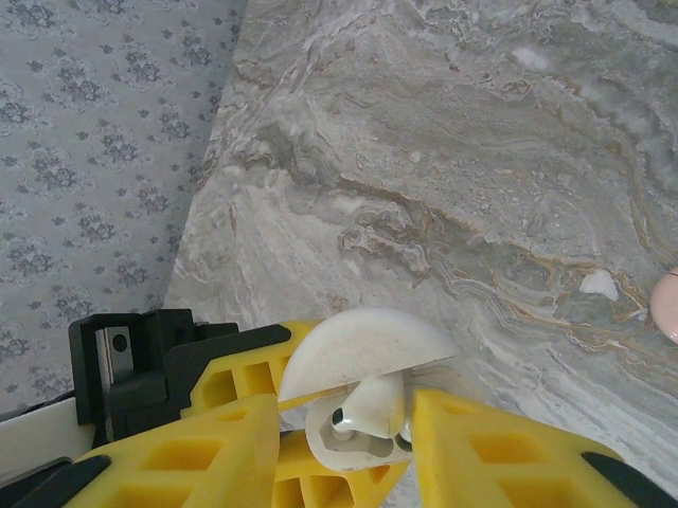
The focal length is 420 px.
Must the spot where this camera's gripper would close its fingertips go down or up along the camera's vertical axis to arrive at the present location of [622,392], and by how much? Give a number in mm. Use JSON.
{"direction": "down", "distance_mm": 47}

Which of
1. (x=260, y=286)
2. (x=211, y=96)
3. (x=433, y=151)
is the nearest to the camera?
(x=433, y=151)

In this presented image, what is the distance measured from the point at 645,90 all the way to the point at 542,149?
0.221ft

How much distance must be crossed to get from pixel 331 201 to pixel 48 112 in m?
0.378

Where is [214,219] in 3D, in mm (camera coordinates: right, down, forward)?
(-170, -47, 559)

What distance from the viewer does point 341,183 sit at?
421 millimetres

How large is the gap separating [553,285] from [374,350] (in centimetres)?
22.5

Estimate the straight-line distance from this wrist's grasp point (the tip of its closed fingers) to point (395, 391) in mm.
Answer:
14

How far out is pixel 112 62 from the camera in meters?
0.540

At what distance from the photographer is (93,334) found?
14.6 cm

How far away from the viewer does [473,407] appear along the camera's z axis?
0.260ft

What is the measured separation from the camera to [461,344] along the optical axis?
0.314 m

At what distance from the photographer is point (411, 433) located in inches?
3.65

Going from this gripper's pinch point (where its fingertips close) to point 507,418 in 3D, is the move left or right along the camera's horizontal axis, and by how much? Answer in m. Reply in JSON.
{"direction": "right", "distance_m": 0.029}

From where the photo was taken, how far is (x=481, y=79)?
33.9 centimetres

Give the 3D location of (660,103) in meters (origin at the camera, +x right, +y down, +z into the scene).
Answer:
(0.201, -0.095, 0.257)

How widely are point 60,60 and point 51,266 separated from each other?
10.23 inches

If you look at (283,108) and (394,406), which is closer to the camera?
(394,406)

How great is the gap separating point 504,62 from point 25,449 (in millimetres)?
371

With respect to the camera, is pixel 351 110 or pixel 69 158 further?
pixel 69 158

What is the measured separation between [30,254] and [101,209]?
4.01 inches

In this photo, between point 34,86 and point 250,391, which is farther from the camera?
point 34,86

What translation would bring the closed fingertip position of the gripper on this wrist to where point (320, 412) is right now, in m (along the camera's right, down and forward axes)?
(-0.006, 0.006, 0.016)

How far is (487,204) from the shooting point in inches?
12.54

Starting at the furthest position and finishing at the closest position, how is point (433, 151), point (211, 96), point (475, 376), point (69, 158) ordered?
1. point (211, 96)
2. point (69, 158)
3. point (433, 151)
4. point (475, 376)

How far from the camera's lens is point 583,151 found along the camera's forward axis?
0.281 m

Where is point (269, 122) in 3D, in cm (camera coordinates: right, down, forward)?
(-8.8, -16.5, 51.5)
